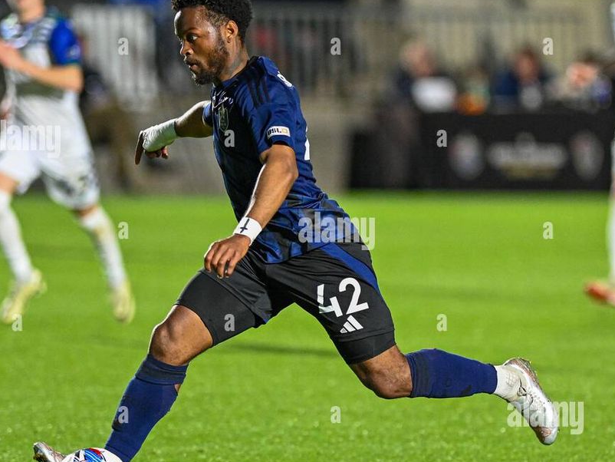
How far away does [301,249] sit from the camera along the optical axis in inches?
234

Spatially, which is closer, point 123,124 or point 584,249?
point 584,249

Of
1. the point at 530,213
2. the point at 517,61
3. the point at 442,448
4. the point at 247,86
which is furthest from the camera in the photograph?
the point at 517,61

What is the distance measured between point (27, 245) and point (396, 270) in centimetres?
421

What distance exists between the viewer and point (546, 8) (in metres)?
27.3

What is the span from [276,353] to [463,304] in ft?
8.81

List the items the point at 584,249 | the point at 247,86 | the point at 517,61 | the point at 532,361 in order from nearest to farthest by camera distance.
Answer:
the point at 247,86
the point at 532,361
the point at 584,249
the point at 517,61

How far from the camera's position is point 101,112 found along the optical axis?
2255 cm

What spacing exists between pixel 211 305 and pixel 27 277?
5.48m

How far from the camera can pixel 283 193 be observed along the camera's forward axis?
18.2ft

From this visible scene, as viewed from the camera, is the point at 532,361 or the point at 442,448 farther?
the point at 532,361

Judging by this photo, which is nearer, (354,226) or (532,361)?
(354,226)

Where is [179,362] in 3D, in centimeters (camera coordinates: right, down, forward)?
(-46, 48, 578)

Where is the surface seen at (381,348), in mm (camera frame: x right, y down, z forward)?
(277, 440, 5937)

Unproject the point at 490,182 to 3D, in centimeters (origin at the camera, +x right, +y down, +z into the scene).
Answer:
(270, -72, 2341)

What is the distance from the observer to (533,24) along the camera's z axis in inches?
1032

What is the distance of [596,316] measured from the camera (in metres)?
11.8

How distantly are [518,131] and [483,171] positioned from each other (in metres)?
0.85

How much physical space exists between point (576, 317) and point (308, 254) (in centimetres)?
620

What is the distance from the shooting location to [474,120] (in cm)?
2287

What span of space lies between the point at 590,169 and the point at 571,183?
13.9 inches

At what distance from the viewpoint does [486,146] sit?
2338 centimetres

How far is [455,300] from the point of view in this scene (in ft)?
41.7
